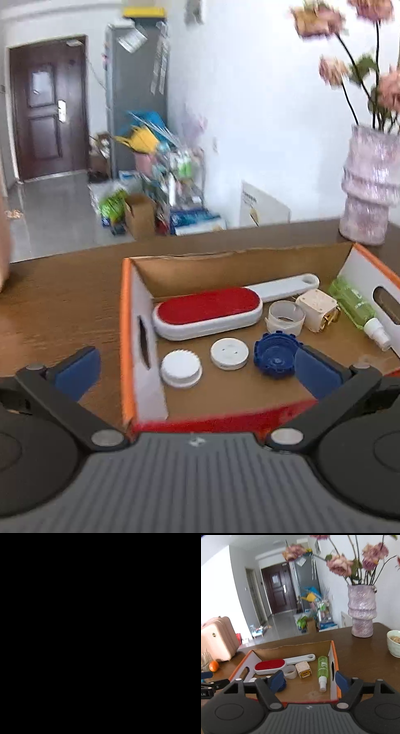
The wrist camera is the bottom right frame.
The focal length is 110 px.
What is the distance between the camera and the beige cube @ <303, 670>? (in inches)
13.1 in
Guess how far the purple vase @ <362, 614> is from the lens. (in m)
0.421 m
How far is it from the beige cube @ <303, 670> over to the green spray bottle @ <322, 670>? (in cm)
5.7 cm
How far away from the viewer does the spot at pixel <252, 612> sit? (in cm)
323.0 cm
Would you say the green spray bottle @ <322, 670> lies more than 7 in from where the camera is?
Yes
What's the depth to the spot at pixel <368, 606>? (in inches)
15.6 in
